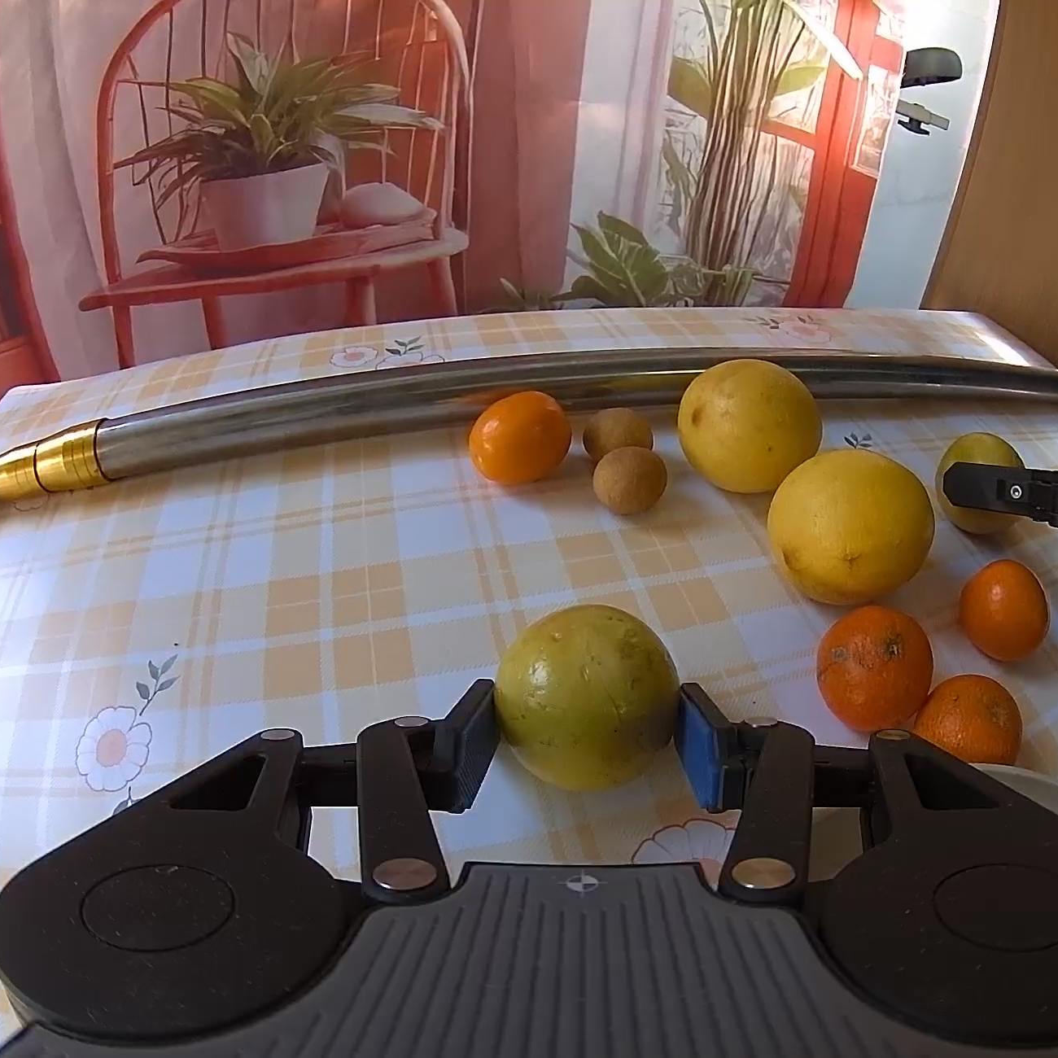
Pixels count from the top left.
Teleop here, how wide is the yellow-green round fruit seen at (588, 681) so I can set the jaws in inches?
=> 1.6 in.
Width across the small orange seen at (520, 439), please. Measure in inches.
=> 1.6 in.
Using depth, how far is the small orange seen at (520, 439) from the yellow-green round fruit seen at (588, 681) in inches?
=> 4.7 in.
